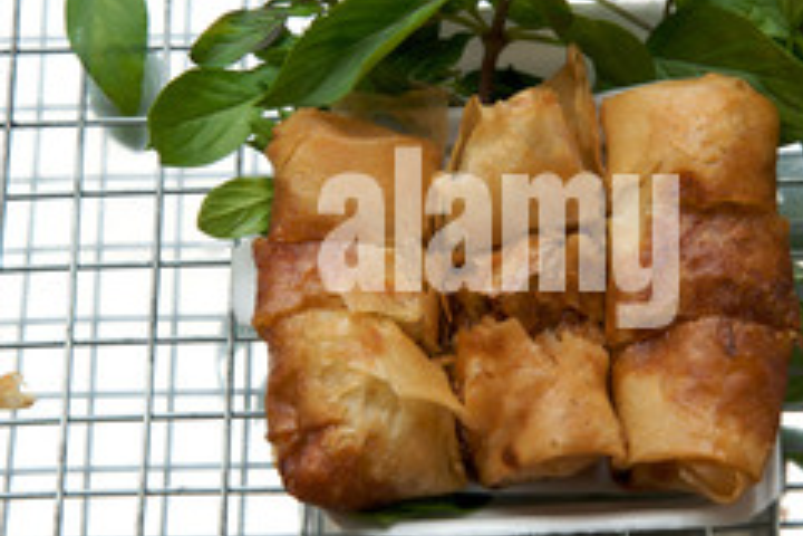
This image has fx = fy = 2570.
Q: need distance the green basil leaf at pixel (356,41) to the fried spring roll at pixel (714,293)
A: They're about 4.2 in apart.
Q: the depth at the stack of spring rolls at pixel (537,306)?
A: About 25.1 in.
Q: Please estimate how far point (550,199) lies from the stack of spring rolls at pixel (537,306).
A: Roughly 1.1 in.
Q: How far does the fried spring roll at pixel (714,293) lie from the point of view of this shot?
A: Roughly 24.9 in.
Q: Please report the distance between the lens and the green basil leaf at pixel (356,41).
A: 24.6 in from the camera.
